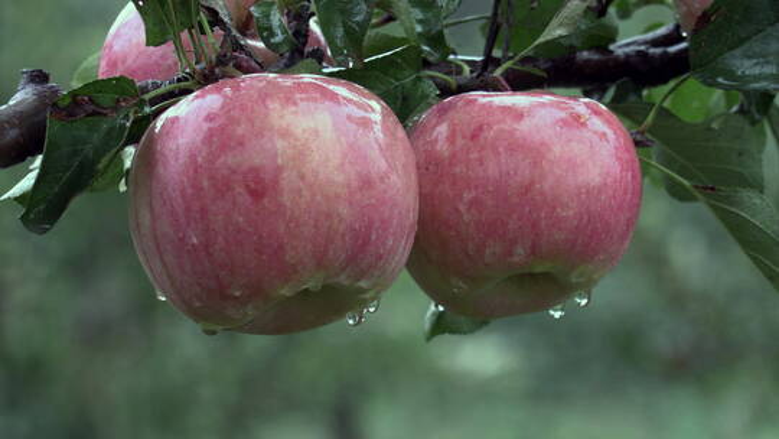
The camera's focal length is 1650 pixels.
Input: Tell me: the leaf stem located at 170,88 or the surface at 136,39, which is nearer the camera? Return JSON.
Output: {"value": "leaf stem located at 170,88"}
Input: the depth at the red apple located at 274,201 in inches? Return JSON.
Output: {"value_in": 18.2}
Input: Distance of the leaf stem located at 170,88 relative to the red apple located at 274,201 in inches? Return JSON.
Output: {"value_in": 2.4}
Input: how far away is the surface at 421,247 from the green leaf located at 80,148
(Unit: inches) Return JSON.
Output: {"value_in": 4.3}
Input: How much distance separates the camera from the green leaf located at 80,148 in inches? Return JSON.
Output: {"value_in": 18.9}
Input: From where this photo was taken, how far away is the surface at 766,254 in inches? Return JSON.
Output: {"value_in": 21.9}
